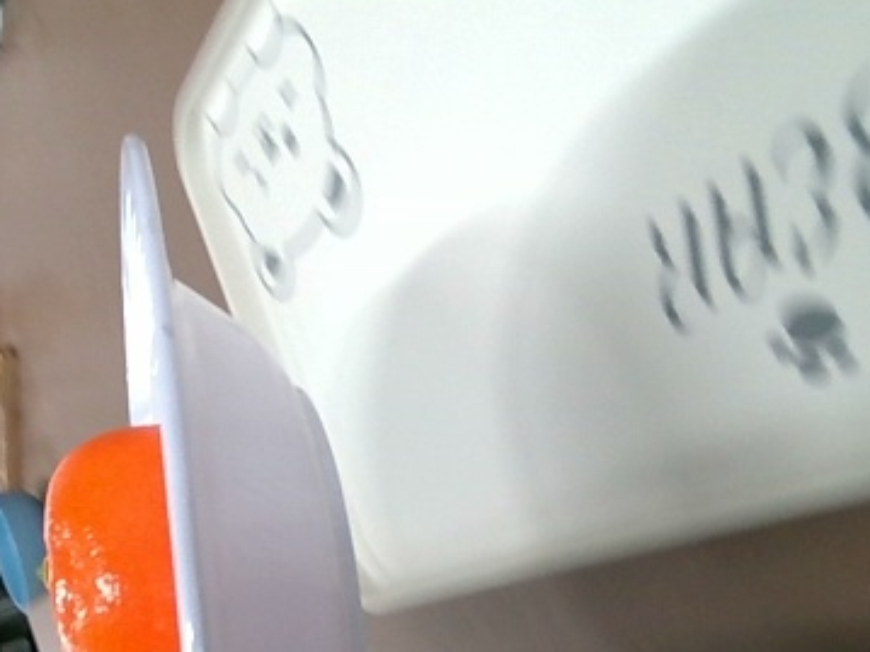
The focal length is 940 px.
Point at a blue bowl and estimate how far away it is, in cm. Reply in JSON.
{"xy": [15, 517], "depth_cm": 96.1}
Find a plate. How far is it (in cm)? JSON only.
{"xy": [272, 638], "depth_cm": 14.5}
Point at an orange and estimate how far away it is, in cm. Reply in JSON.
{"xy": [105, 500], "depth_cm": 19.0}
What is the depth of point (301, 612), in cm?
15.1
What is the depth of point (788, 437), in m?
0.242
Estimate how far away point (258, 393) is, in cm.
15.8
